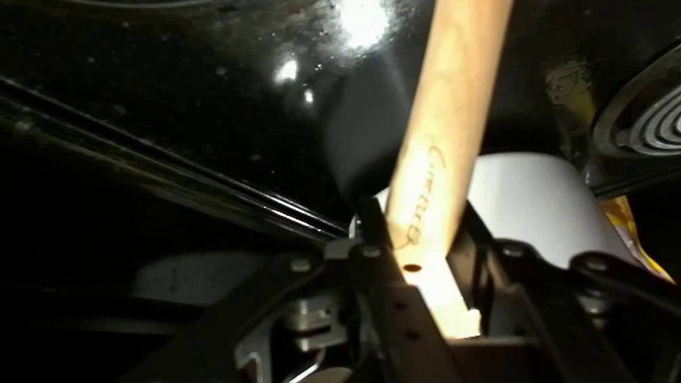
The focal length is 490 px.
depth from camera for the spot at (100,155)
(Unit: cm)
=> I'd say 29.0 cm.
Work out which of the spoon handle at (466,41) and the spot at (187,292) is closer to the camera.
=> Going with the spoon handle at (466,41).
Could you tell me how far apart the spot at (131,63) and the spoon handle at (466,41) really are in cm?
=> approx 18.2 cm
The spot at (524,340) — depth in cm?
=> It's roughly 9.9 cm from the lens.
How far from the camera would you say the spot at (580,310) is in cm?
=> 9.8 cm, roughly.
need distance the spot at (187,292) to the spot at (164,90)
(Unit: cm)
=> Just about 14.4 cm.
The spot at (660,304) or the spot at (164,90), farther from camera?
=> The spot at (164,90) lies farther out.
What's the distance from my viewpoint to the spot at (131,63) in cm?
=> 24.8 cm or so.
